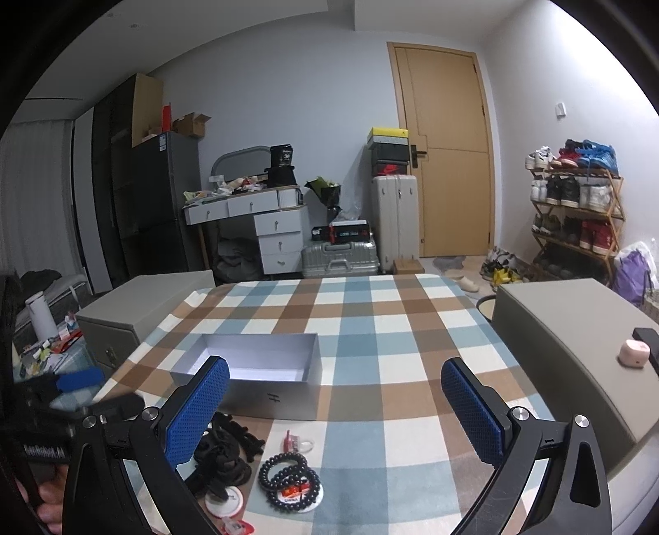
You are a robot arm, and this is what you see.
<question>From the camera's viewpoint, is the point at (473, 239) closer in than the point at (198, 286)?
[1] Yes [2] No</question>
<answer>[2]</answer>
<question>From the camera's viewpoint, is the point at (223, 299) closer in than the point at (197, 268)?
[1] No [2] Yes</question>
<answer>[2]</answer>
<question>From the camera's viewpoint, is the point at (160, 400) closer in than the point at (319, 73)?
[1] No [2] Yes</question>
<answer>[2]</answer>
<question>What's the depth to the point at (198, 215)?
[1] 2.9 feet [2] 5.7 feet</question>
<answer>[2]</answer>
<question>Using depth, how far is the point at (198, 286) from the point at (198, 215)?
[1] 2.1 feet [2] 4.5 feet</question>
<answer>[2]</answer>
